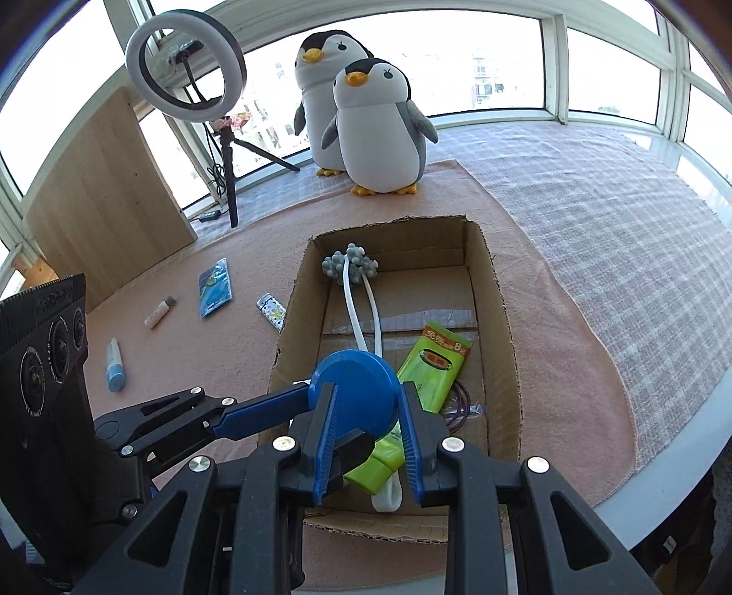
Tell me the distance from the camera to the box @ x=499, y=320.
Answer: 7.6 in.
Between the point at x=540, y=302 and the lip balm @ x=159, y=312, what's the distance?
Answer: 21.4 in.
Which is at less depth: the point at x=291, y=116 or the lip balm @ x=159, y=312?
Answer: The lip balm @ x=159, y=312.
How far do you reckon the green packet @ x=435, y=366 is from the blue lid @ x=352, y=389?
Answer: 4.1 in.
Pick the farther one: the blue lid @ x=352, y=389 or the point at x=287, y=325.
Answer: The point at x=287, y=325.
